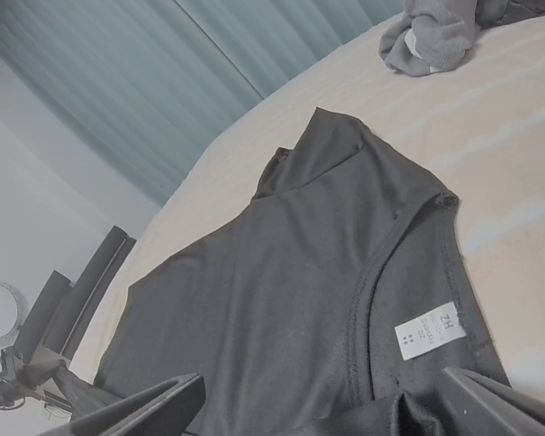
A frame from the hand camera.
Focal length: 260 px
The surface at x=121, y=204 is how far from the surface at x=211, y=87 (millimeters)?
The distance is about 1458 mm.
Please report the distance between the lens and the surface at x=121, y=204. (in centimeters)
About 239.7 cm from the camera.
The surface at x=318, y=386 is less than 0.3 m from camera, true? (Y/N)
Y
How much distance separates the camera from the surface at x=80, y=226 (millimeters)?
The surface at x=80, y=226 sits about 2104 mm away.
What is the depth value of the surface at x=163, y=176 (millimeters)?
Maybe 2398 mm.
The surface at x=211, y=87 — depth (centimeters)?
168.5 cm from the camera.
